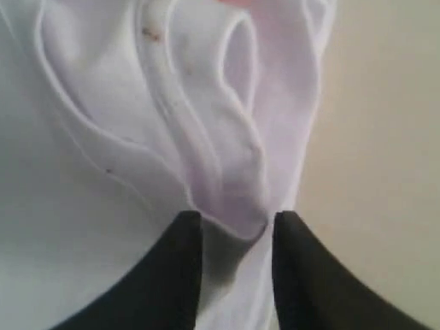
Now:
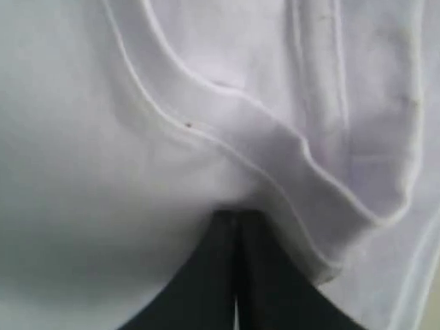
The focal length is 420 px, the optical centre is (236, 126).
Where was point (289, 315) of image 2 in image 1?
on the gripper
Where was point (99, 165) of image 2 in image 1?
out of view
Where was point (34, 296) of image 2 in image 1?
out of view
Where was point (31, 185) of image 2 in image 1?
out of view
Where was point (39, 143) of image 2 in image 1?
out of view
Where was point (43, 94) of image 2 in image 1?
out of view
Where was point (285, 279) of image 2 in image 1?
on the gripper
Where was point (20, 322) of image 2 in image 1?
out of view
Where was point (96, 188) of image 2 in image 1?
out of view
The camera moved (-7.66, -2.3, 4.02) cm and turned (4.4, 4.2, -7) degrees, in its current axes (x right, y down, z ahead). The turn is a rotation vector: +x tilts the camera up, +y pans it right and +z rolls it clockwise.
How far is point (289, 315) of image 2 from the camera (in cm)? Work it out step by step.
Same point in image 1: it moves with the camera, so can't triangulate
Depth ≈ 6.9 cm
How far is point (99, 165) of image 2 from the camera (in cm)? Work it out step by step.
Same point in image 1: out of view, so can't triangulate
Depth ≈ 10.3 cm
